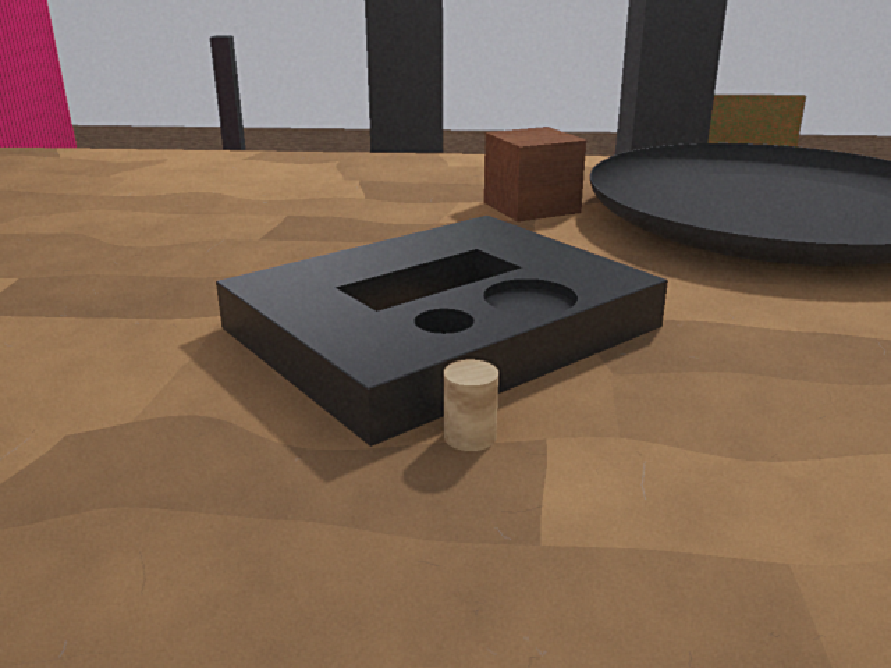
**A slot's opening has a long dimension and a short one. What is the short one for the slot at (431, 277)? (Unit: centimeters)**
Around 4 cm.

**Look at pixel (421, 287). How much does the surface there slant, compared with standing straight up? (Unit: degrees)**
Around 0 deg.

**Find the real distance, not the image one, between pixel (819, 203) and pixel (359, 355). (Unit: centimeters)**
Around 45 cm.

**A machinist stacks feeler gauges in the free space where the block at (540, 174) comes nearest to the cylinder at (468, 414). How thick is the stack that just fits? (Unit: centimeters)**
Around 29 cm.

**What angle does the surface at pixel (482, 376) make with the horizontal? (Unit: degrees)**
Around 1 deg.

